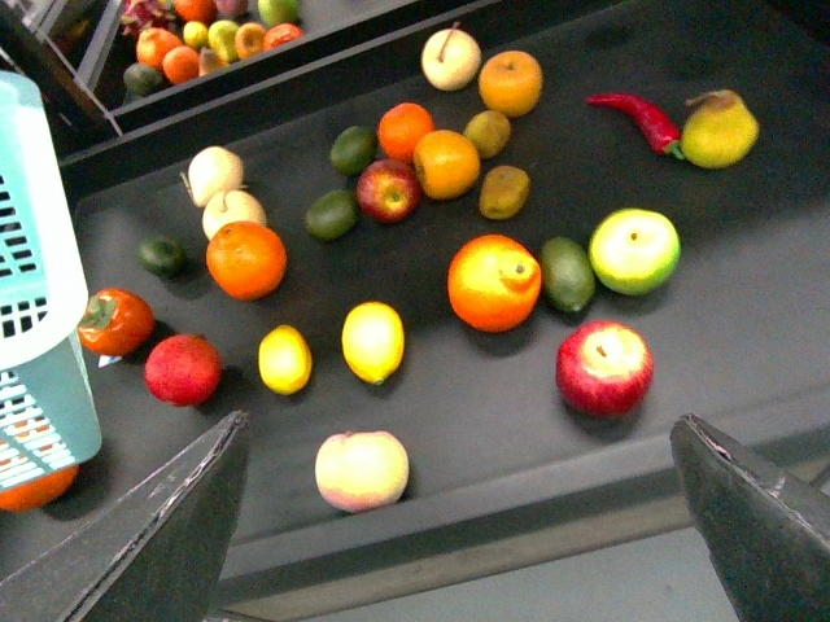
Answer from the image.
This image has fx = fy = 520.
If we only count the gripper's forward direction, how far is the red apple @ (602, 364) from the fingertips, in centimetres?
approx. 27.6 cm

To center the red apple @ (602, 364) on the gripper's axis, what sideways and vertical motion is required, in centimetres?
right: 14.7 cm and down: 17.9 cm

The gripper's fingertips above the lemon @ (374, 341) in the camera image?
no

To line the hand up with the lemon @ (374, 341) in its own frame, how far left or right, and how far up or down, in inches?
left: 2.0 in and down: 8.4 in

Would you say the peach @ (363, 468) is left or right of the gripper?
left

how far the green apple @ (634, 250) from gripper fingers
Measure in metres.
approx. 0.447 m

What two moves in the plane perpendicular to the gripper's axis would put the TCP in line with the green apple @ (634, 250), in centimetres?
right: 20.0 cm and down: 12.1 cm

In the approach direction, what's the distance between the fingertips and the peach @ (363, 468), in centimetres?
approx. 23.8 cm

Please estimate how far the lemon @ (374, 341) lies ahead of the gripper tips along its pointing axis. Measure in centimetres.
approx. 36.6 cm

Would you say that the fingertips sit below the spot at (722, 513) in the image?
no

